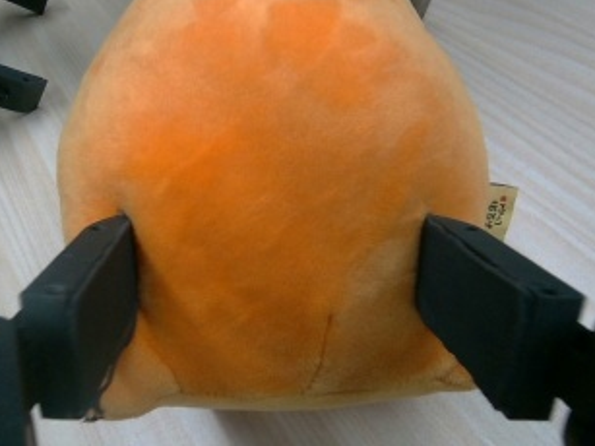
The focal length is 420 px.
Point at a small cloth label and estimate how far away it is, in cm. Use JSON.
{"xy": [502, 192], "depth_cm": 13.4}
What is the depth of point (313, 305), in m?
0.084
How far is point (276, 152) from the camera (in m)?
0.078
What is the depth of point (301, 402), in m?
0.099
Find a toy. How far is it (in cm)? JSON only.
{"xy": [272, 132], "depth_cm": 7.8}
